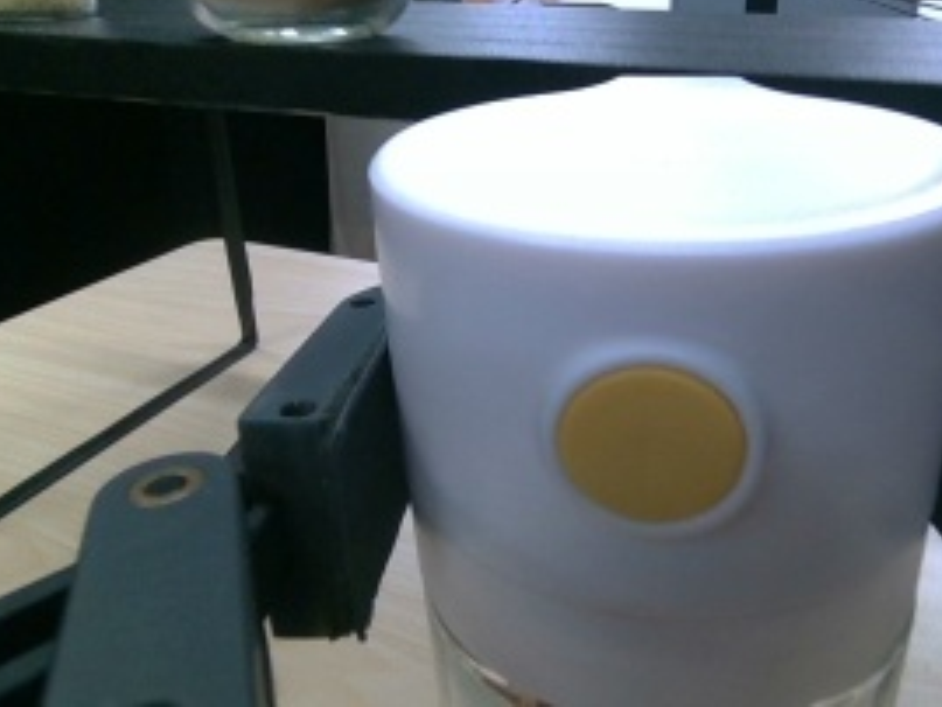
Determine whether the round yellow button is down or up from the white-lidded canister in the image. down
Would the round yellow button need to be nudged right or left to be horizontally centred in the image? left
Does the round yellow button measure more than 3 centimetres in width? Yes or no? No
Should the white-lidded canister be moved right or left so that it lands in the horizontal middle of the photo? left
